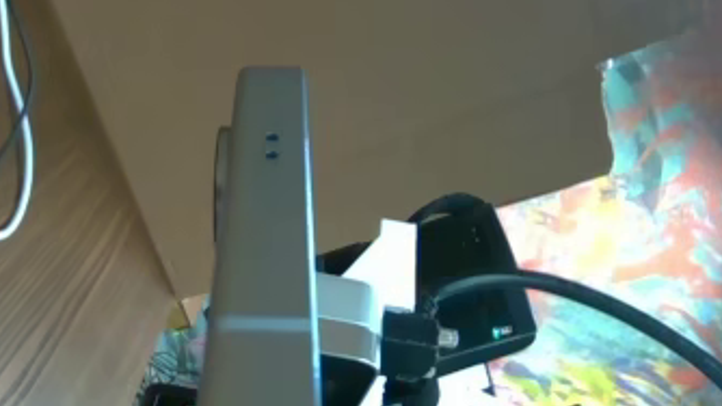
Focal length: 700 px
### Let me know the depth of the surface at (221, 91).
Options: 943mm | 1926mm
943mm

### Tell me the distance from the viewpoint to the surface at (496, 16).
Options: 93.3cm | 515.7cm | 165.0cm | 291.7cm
93.3cm

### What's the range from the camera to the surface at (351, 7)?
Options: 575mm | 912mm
912mm

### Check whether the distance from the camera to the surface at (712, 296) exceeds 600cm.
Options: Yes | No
No

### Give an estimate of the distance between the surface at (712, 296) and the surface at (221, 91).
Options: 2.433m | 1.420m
2.433m

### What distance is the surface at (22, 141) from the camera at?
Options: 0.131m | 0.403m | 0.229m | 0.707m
0.707m

